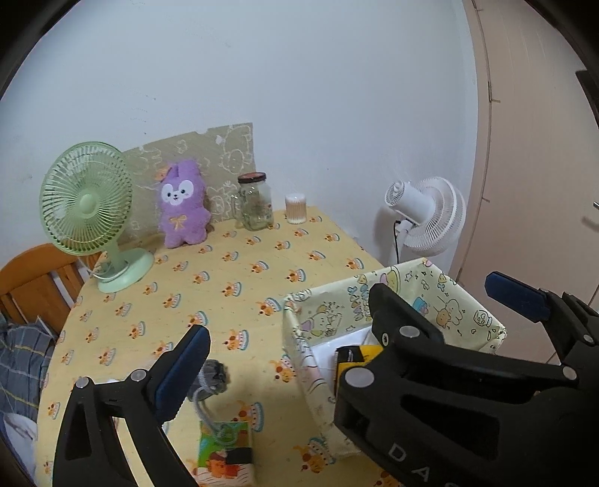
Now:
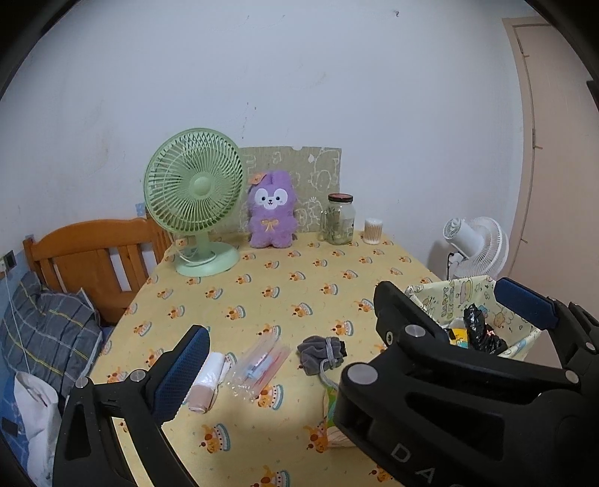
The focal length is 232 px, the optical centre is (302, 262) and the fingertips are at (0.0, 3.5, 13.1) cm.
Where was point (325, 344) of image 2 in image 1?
[200, 371]
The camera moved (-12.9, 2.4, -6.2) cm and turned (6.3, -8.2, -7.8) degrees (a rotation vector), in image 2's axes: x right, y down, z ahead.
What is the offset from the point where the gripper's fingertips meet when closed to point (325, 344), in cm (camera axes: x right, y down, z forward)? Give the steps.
Match in image 1: (200, 371)
Lens distortion: too large to triangulate
Depth by eye ≈ 28.1 cm
Right of the camera ≈ 3.0 cm
Down from the camera ≈ 10.5 cm
Offset = (right, down, depth) − fingertips = (3.0, 10.5, 28.1) − (0.0, 3.5, 13.1) = (3.0, 7.0, 15.0) cm
Between the fingers? no
